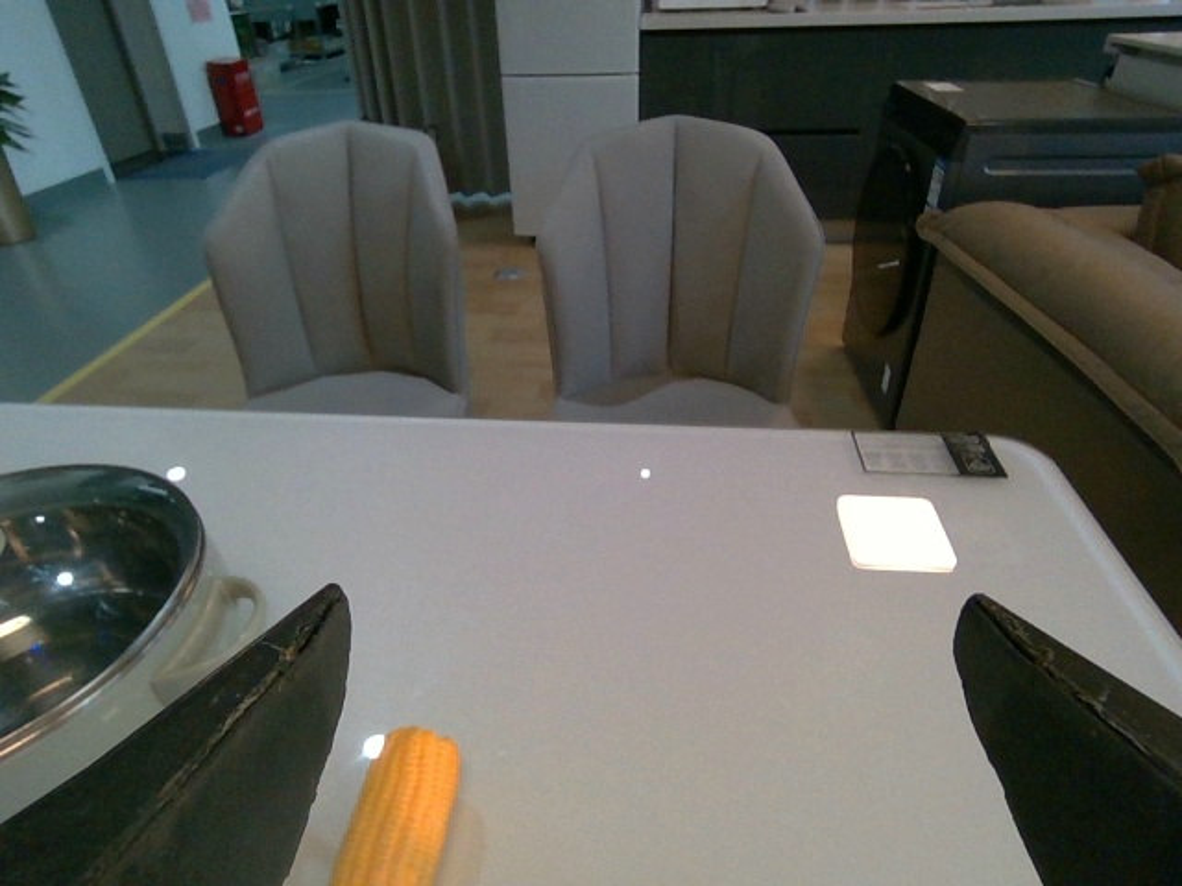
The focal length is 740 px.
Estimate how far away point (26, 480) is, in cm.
46.3
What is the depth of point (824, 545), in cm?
64.2
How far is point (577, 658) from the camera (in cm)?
53.6
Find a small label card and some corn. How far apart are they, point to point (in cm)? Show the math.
Small label card: at (928, 454), depth ≈ 75.2 cm
Corn: at (396, 813), depth ≈ 37.3 cm
Offset in the image plane ≈ 48.0 cm
Depth offset = 75.2 - 37.3 = 37.9 cm
Total distance = sqrt(offset in the image plane^2 + depth offset^2) = sqrt(48.0^2 + 37.9^2) = 61.2 cm
